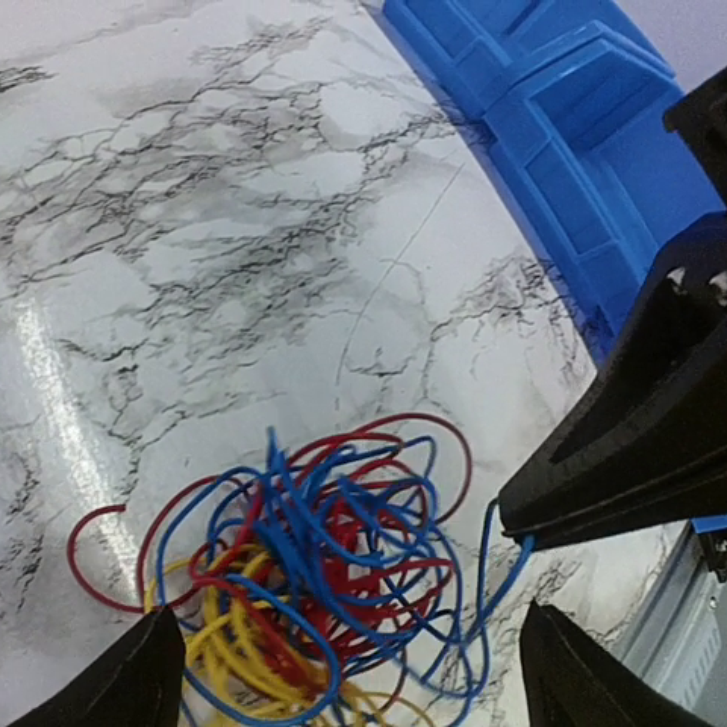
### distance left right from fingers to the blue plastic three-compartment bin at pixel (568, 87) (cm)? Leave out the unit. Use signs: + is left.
-13.9

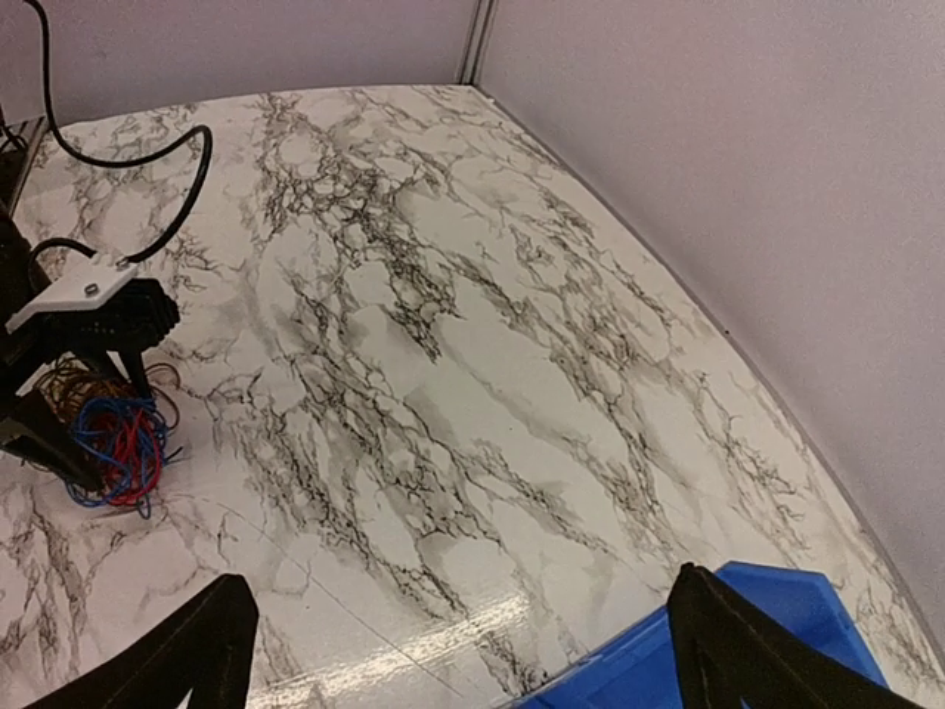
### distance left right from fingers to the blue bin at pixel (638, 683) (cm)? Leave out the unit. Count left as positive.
-11.0

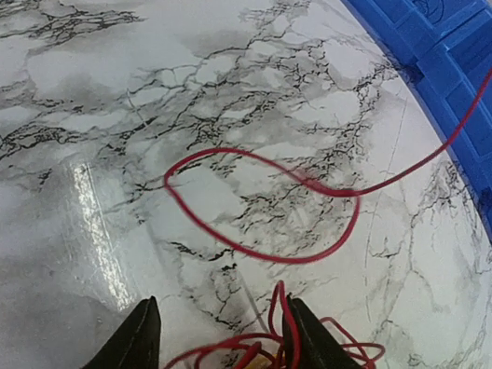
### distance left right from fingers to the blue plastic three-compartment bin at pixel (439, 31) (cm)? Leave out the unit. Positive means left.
-20.3

